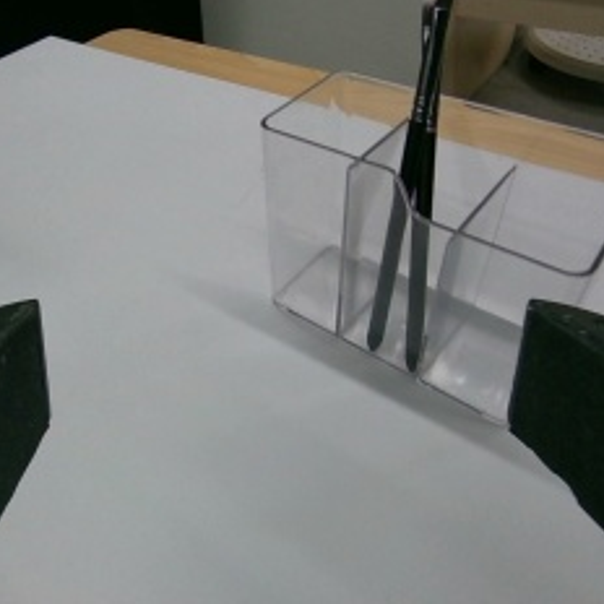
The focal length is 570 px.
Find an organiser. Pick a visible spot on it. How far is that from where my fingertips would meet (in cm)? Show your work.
Where the fingertips would meet: at (272, 324), depth ≈ 11.2 cm
Organiser: at (540, 180), depth ≈ 22.2 cm
Forward = object depth − fingertip depth = 22.2 − 11.2 = 11.0 cm
Right of the fingertips ≈ 11.4 cm
Down from the fingertips ≈ -5.0 cm
Distance = √(forward² + right² + down²) = √(11.0² + 11.4² + (-5.0)²) = 16.6 cm
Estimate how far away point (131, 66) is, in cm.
53.2
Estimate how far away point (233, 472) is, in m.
0.23
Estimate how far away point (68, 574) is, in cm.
20.4
